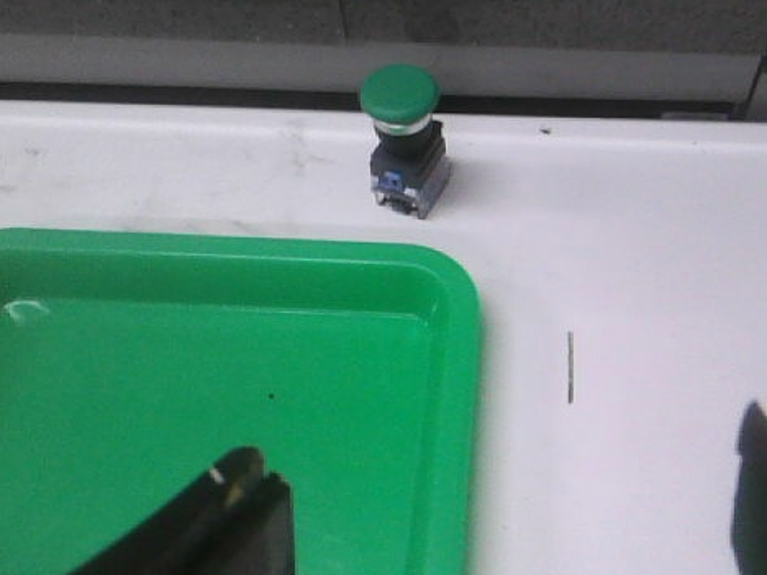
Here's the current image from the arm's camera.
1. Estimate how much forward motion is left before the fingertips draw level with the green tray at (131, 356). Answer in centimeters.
24
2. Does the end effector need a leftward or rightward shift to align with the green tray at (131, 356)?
left
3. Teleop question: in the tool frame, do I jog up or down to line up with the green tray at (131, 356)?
down
